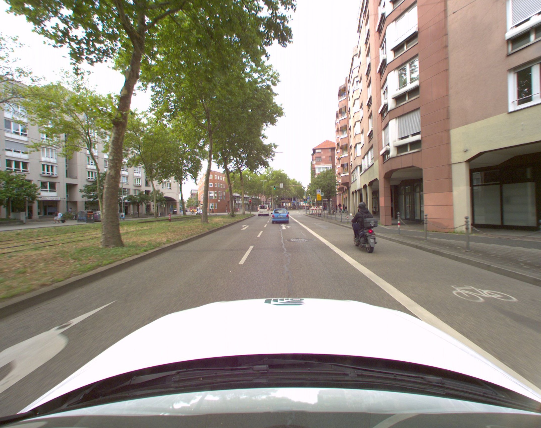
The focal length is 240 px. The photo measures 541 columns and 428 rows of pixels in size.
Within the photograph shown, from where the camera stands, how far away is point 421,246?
326 inches

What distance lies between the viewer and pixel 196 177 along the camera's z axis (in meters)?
45.7

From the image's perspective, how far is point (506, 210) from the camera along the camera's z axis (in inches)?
429

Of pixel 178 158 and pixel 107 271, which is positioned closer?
pixel 107 271

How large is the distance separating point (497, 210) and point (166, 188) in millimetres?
70780

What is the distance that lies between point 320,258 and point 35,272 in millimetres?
6676

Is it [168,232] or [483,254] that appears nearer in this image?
[483,254]

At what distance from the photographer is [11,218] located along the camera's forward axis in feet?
105

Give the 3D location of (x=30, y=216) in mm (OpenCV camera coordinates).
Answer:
(-37940, 386, 40116)

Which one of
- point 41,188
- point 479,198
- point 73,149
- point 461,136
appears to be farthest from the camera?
point 41,188

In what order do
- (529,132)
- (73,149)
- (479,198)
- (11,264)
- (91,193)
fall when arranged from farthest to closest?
(91,193), (73,149), (479,198), (529,132), (11,264)

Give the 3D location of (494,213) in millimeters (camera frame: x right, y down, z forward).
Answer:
(11041, -8, 11395)

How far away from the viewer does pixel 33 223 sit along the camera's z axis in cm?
3443

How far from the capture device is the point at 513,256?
602 cm

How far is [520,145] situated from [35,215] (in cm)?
5439

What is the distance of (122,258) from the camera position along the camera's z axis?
6.79 metres

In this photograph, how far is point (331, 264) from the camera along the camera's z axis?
6.35 m

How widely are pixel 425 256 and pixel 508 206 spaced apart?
7.80 meters

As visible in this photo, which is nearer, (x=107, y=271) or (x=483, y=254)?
(x=107, y=271)

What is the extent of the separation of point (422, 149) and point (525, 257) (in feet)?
24.0

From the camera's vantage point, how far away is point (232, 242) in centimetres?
1038

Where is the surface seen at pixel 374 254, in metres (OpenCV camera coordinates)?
(3.24, 1.24, 7.38)

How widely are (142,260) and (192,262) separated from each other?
165cm
